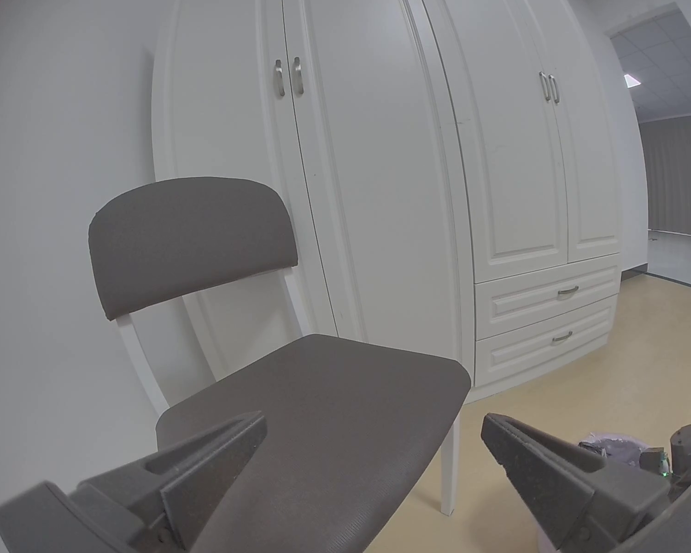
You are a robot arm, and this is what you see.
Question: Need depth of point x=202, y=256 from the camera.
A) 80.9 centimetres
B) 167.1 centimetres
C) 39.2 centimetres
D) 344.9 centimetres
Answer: C

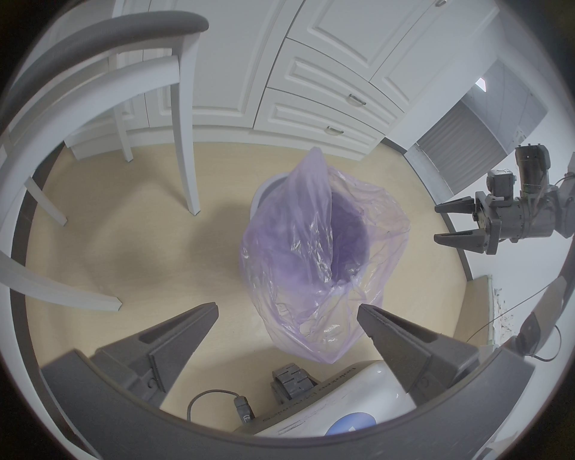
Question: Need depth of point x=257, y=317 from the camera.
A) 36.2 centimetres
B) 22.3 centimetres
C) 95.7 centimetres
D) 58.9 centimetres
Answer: A

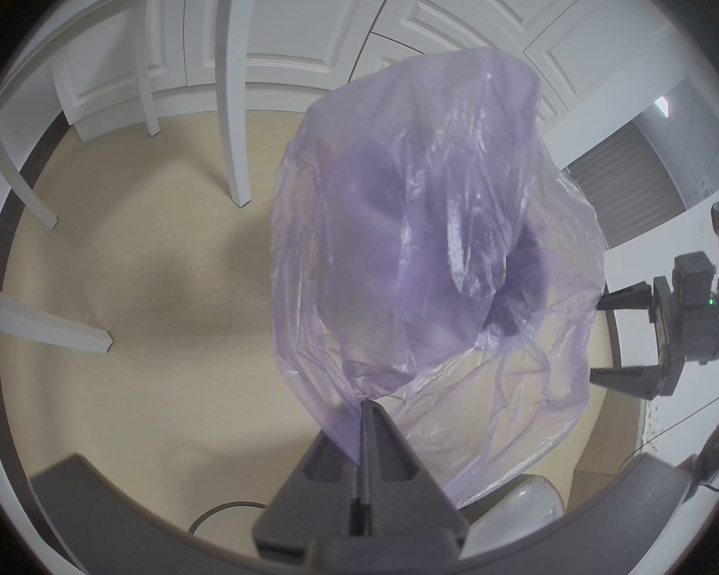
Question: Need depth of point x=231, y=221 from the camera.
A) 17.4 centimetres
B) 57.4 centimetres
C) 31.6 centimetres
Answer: C

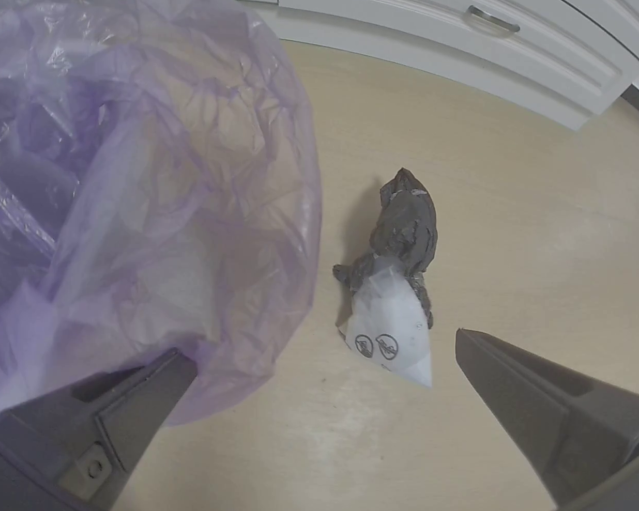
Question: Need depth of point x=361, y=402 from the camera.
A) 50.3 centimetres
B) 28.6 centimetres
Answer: B

